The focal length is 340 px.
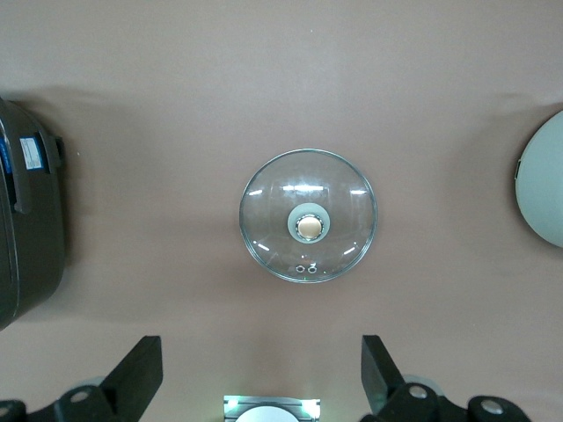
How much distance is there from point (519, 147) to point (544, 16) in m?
0.197

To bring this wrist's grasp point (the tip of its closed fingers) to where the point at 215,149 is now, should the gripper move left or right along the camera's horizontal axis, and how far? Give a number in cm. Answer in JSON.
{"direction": "left", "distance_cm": 10.5}

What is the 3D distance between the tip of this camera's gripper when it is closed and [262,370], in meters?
0.561

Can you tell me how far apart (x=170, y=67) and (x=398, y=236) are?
0.479 meters

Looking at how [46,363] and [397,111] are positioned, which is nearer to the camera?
[397,111]

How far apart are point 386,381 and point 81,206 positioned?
632 millimetres

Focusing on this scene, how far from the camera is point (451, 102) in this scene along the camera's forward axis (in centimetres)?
55.3

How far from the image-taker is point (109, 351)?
2.180 feet

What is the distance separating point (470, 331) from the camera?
0.641m

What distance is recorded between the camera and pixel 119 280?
0.632 m

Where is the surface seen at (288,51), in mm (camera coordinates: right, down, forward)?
(8, -260, 541)

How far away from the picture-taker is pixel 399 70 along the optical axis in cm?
54.4

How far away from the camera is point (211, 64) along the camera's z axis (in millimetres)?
547

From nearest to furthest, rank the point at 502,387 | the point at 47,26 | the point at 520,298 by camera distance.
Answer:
the point at 47,26
the point at 520,298
the point at 502,387

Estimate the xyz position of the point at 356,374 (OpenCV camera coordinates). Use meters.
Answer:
(0.142, 0.315, 0.666)

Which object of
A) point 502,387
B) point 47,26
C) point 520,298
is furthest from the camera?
point 502,387

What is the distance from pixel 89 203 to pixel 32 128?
0.491ft

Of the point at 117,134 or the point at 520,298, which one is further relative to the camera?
the point at 520,298

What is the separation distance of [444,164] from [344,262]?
24.0 centimetres

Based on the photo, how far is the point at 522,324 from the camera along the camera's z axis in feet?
2.086

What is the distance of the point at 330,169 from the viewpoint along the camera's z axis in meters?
0.581

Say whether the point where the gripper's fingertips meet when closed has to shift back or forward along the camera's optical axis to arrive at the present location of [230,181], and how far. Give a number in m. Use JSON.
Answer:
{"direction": "forward", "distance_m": 0.424}

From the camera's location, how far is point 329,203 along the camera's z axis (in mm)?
593

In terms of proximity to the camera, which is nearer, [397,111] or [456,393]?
[397,111]

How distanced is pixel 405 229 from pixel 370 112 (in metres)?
0.213

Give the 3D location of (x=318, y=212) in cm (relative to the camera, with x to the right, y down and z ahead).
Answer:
(5.8, -0.4, 56.8)

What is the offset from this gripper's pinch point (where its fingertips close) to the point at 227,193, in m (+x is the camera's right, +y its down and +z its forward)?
(-0.088, -0.099, 0.429)
